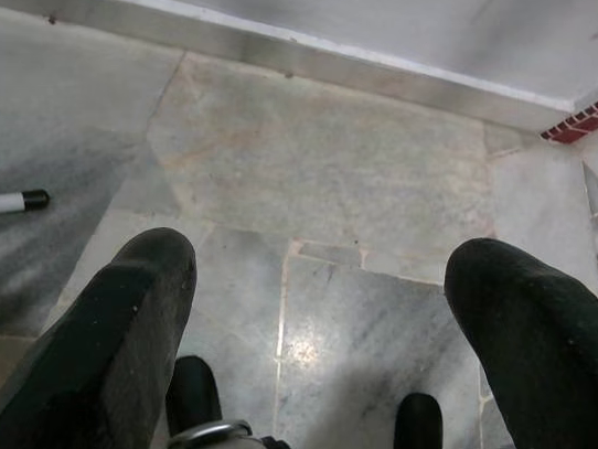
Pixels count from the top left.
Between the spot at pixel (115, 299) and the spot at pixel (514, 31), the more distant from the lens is the spot at pixel (514, 31).
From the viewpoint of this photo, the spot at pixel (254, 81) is 30 in away.
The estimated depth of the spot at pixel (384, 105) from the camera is 31 in.
